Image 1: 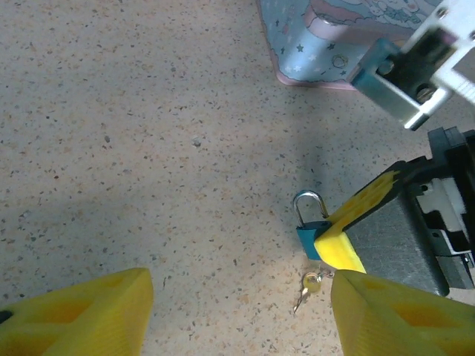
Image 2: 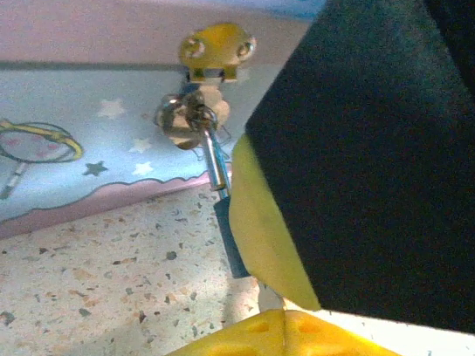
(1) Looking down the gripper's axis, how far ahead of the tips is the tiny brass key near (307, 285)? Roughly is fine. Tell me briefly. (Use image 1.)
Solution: The tiny brass key near (307, 285) is 8 cm ahead.
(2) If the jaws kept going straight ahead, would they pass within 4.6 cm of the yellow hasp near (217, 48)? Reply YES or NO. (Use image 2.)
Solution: NO
